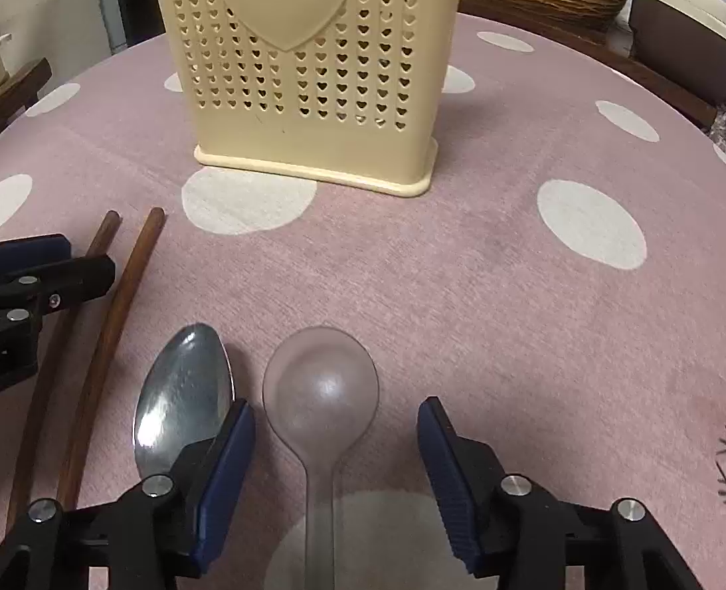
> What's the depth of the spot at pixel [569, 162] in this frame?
~23.3 cm
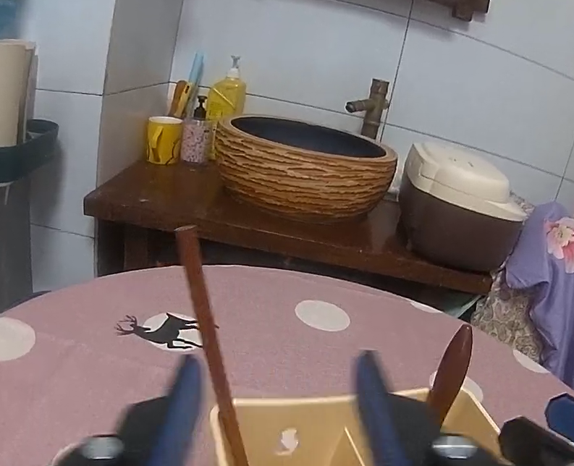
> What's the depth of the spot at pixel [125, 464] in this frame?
~7.6 cm
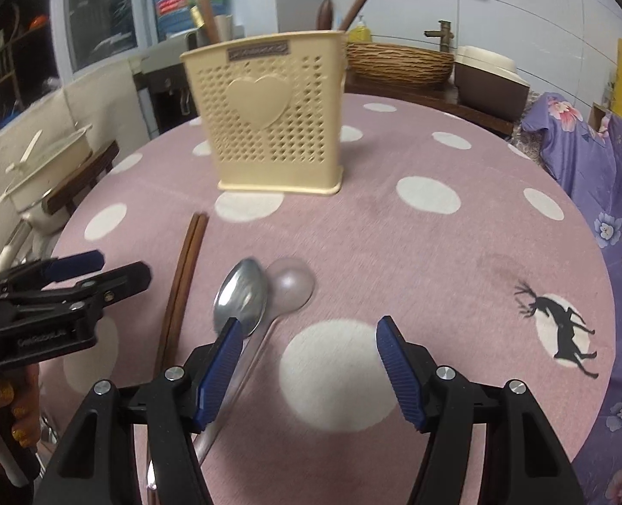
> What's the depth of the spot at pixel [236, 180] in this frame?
~26.6 cm
